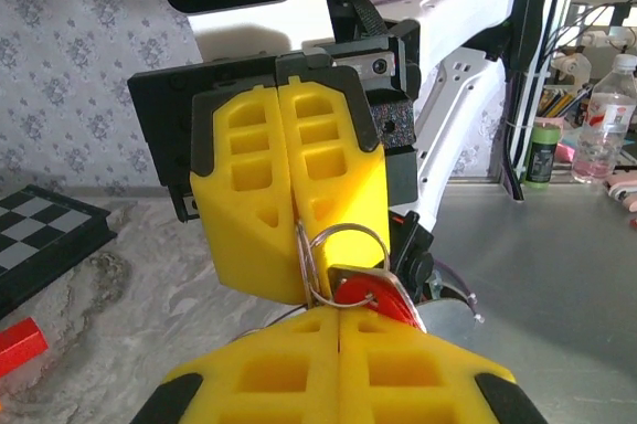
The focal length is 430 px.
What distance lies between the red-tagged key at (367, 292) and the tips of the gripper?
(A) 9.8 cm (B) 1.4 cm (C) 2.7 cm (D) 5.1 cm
B
